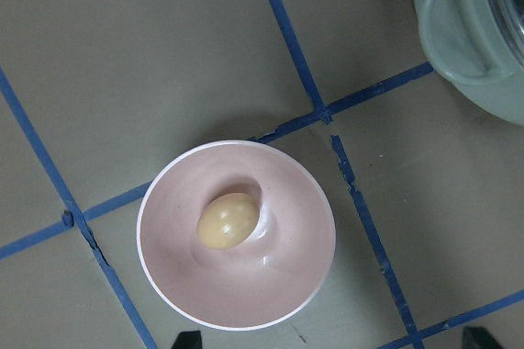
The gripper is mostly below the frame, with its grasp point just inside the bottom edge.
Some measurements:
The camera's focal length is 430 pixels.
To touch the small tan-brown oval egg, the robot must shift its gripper seven centimetres left, one centimetre up and twenty centimetres forward.
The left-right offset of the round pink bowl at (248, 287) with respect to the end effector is six centimetres left.
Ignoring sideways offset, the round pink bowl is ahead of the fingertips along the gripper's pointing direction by twenty-one centimetres.
